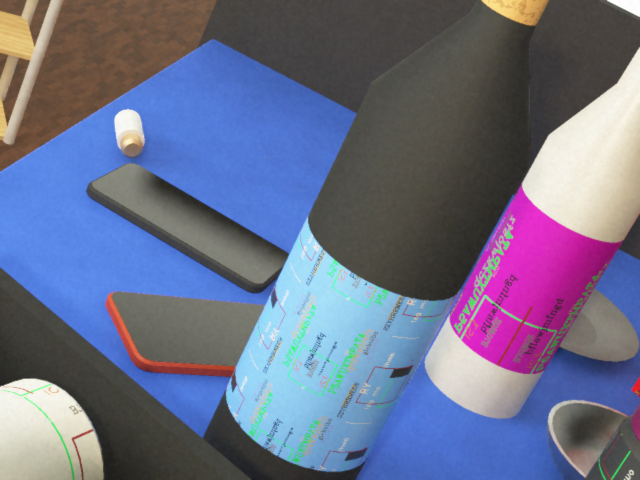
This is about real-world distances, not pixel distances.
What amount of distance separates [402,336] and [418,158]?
98 millimetres

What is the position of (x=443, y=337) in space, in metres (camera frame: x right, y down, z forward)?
(0.086, 0.068, 0.904)

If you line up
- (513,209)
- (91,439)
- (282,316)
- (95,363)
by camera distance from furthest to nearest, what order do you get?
(513,209), (282,316), (95,363), (91,439)

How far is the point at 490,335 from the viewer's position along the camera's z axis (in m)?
0.87

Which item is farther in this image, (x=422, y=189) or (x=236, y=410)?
(x=236, y=410)

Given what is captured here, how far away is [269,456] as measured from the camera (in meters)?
0.69

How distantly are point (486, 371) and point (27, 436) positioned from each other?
1.297ft

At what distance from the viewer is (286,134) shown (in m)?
1.17

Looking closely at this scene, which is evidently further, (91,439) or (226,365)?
(226,365)

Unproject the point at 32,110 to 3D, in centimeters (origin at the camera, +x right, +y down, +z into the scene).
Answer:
(-53.1, -23.9, 240.9)

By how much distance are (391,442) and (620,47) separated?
0.55m

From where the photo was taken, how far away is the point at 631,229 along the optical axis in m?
1.26

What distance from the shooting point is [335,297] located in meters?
0.65

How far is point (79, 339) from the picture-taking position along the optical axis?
0.64 meters

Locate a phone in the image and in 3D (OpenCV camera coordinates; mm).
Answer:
(190, 226), at (-93, -10, 934)

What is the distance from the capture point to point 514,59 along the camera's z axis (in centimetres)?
61.2

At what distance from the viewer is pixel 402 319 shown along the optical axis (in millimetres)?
649

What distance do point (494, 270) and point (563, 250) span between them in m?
0.05
